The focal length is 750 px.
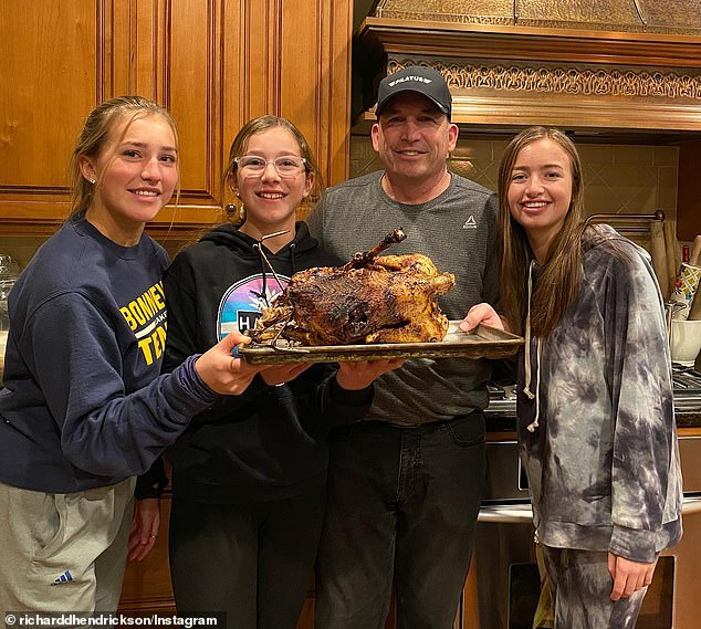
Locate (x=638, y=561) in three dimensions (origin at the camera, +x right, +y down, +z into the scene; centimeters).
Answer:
(51, 44, 132)

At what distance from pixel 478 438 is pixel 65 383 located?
84cm

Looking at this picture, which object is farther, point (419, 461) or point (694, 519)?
point (694, 519)

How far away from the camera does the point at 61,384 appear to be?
1133 millimetres

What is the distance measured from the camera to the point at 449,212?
1549 millimetres

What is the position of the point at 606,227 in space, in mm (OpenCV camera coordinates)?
(495, -169, 1444)

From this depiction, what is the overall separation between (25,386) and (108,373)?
19 cm

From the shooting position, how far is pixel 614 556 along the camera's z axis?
134cm

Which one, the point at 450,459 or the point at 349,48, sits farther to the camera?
the point at 349,48

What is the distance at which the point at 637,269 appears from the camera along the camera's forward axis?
134 centimetres

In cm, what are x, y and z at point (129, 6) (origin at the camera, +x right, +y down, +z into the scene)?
(-56, -79, 191)

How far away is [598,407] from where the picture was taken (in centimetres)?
138

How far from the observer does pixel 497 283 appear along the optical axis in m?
1.55

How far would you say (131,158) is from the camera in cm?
125

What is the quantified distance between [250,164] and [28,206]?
2.87 feet

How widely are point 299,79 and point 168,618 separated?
4.69ft

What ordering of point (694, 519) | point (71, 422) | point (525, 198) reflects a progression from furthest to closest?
point (694, 519), point (525, 198), point (71, 422)

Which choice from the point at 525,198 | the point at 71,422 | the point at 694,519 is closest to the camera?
the point at 71,422

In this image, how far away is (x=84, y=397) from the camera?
1105mm

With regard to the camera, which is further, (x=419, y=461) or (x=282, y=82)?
(x=282, y=82)

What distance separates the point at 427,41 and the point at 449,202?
1.88ft

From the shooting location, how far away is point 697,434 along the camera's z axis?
5.89 ft

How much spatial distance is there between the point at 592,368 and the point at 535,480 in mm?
265
